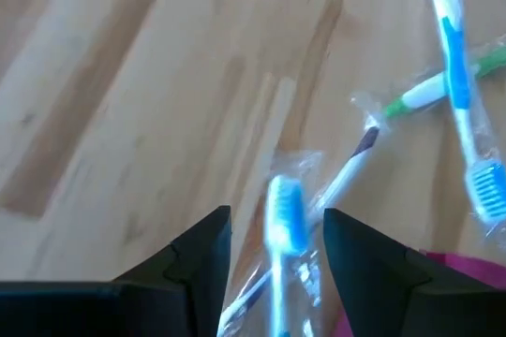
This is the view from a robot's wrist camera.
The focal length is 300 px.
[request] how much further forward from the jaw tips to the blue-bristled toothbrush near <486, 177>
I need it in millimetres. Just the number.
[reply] 40
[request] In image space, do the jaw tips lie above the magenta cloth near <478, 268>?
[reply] yes
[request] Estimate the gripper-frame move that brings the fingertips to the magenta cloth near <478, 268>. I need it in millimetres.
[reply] right: 116, down: 50 and forward: 41
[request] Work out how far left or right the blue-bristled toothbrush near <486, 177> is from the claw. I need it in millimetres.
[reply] right: 105
